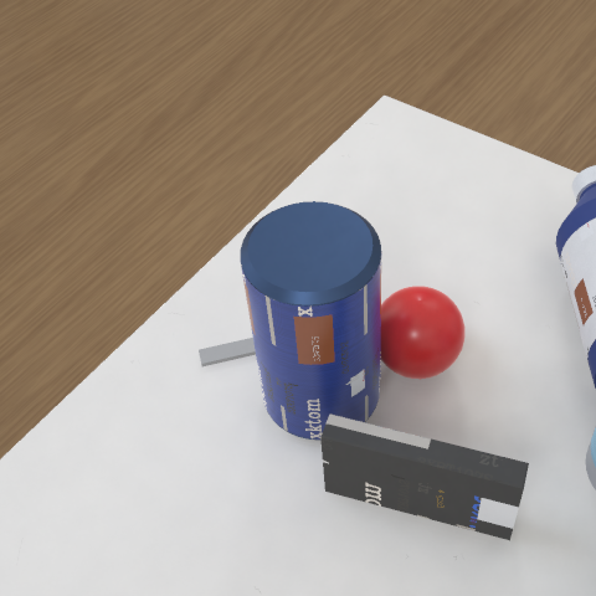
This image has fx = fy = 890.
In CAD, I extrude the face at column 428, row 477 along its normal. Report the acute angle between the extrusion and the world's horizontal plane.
Approx. 0 degrees.
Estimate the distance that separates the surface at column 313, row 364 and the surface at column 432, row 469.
Approx. 7.5 cm.
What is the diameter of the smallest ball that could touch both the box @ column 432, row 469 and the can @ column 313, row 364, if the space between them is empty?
Approx. 1.6 cm.
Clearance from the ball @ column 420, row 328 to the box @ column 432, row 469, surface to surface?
Approx. 5.6 cm.
